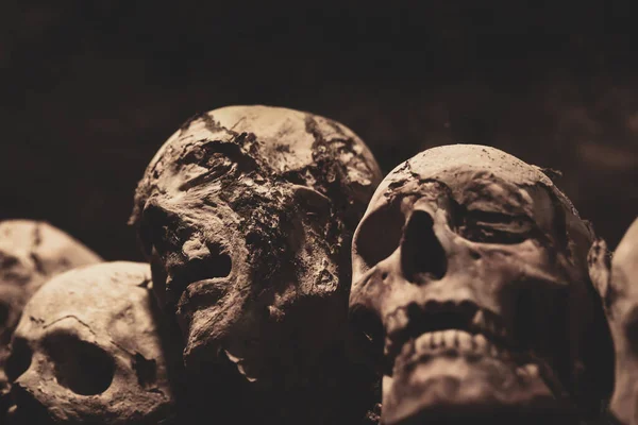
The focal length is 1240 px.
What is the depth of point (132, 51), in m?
1.19
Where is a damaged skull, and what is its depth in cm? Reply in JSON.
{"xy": [256, 236], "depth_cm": 84.3}
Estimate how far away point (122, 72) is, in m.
1.20
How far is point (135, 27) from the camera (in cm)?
117.4
